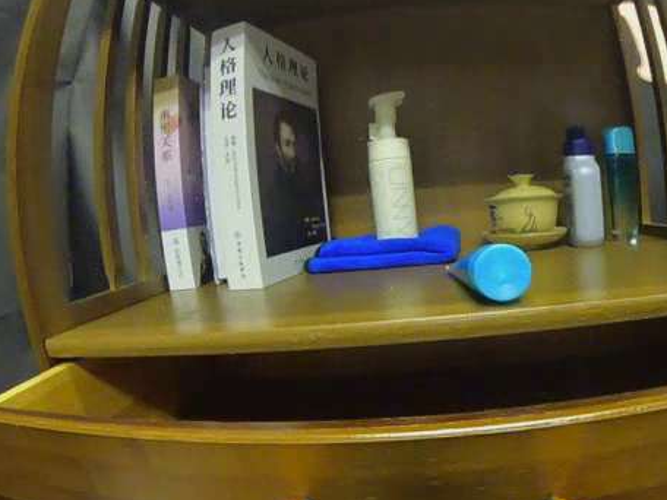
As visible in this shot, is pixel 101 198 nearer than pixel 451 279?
No

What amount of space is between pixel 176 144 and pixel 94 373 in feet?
0.813

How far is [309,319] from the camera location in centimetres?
26.6

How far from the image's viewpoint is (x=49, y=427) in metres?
0.158

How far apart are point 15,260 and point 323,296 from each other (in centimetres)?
22.6

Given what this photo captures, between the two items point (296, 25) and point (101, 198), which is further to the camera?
point (296, 25)

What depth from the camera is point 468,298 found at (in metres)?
0.264

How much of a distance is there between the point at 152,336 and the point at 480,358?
0.988 feet

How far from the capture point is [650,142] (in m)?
0.465

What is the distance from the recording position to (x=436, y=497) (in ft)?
0.416

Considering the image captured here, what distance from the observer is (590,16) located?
50.5 cm

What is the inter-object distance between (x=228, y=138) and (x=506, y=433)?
13.42 inches

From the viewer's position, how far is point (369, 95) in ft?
1.859

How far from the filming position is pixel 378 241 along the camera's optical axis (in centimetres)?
43.5

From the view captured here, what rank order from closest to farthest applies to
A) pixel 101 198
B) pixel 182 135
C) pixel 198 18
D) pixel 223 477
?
pixel 223 477
pixel 101 198
pixel 182 135
pixel 198 18

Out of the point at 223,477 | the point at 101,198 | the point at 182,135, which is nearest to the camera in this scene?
the point at 223,477

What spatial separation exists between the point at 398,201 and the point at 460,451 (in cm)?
36.7

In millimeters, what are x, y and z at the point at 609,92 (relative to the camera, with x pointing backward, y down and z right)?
(-516, -248, 340)

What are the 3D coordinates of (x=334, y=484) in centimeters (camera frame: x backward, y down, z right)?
(-13.3, 8.3, -0.3)

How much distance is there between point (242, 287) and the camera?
0.397m

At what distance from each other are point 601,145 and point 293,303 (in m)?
0.458

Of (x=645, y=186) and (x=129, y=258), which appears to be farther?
(x=645, y=186)

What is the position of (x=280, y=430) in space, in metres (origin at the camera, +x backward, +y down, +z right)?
(-0.141, 0.064, -0.019)
